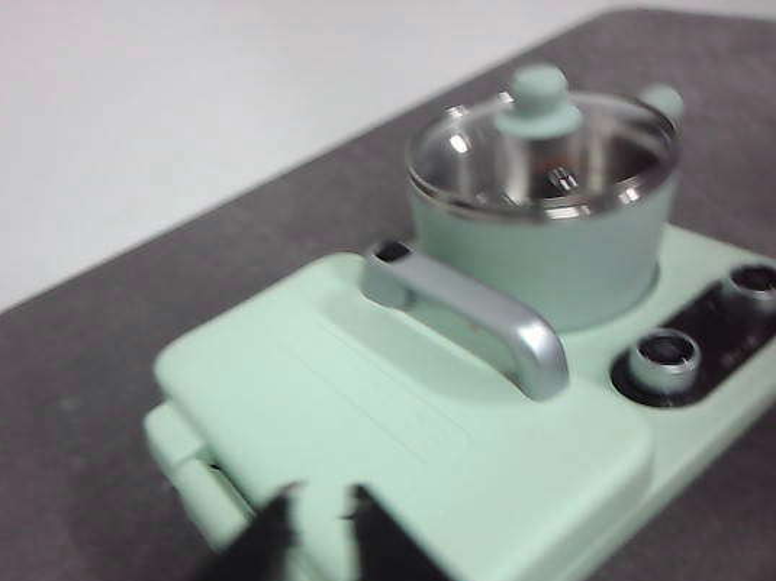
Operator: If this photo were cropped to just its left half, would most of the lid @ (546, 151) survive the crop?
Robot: no
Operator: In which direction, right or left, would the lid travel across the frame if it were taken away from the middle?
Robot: right
